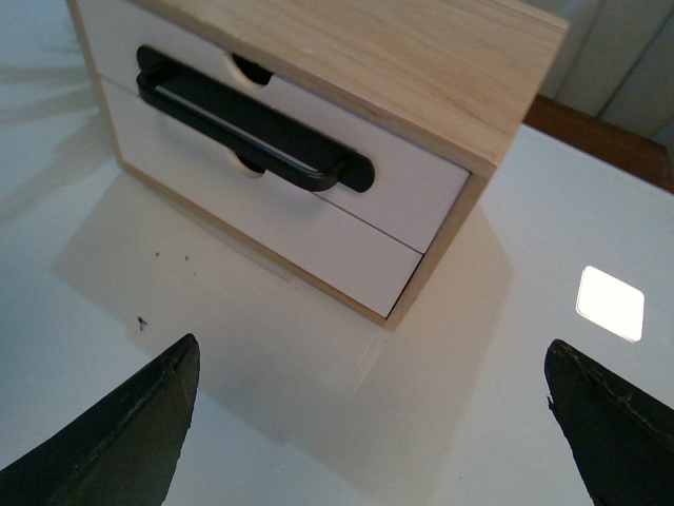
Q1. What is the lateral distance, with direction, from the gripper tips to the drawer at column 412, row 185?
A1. 3.9 cm right

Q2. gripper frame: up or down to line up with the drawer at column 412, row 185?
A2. down

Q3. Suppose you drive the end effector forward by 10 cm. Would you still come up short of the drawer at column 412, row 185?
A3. yes

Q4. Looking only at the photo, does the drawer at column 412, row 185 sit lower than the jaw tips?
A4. no

